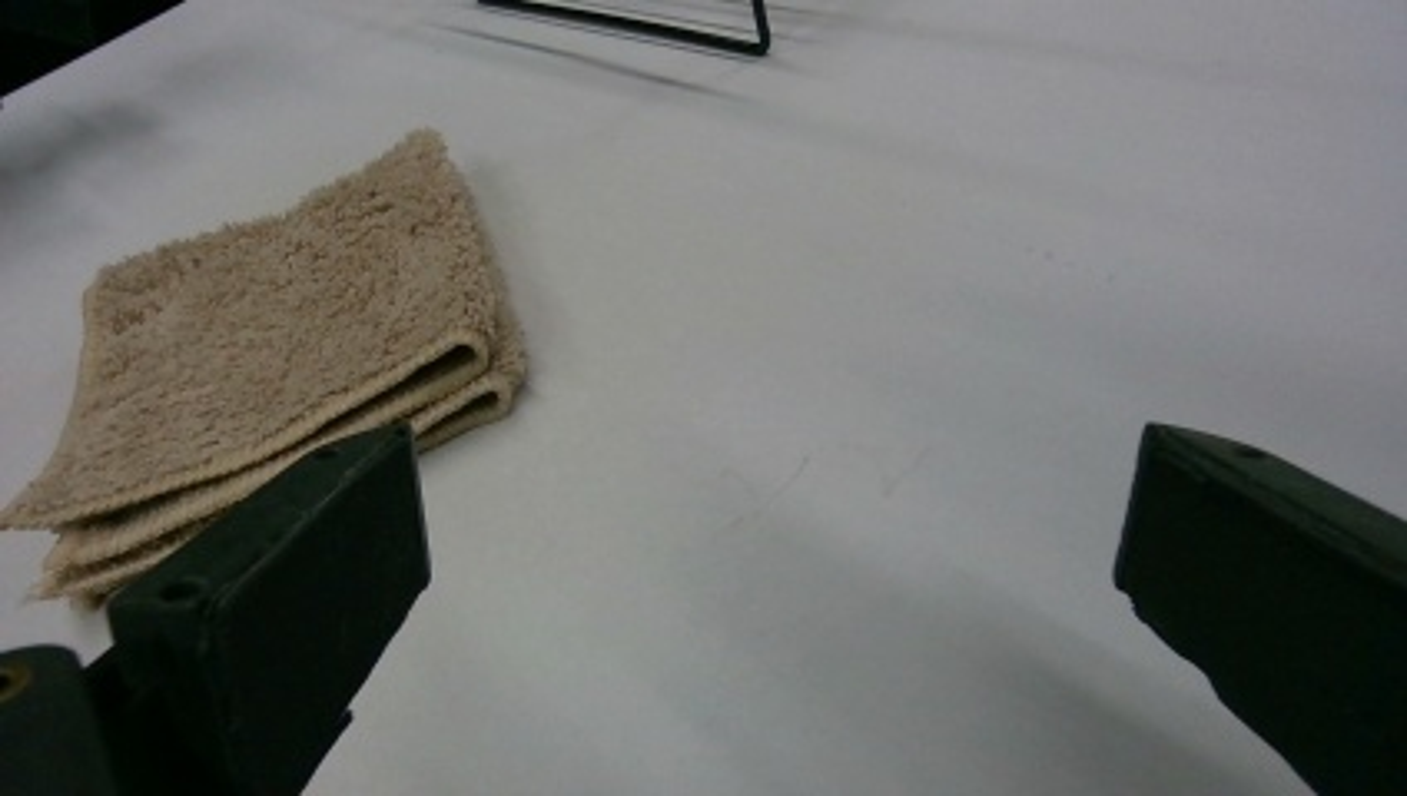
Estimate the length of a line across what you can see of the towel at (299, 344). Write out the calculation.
Actual span: about 12.9 cm
Edge pixels: (50, 457), (492, 257)
Apparent span = sqrt((492 - 50)^2 + (457 - 257)^2) = 485 px
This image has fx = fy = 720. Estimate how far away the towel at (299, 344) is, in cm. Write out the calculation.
Depth = focal length * actual span / apparent span = 720 * 12.9 / 485 = 19.2 cm
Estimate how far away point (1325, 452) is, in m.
0.13
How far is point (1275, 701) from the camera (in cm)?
7.0
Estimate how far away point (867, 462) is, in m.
0.15
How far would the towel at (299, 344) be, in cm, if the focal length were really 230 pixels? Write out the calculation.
Depth = focal length * actual span / apparent span = 230 * 12.9 / 485 = 6.1 cm
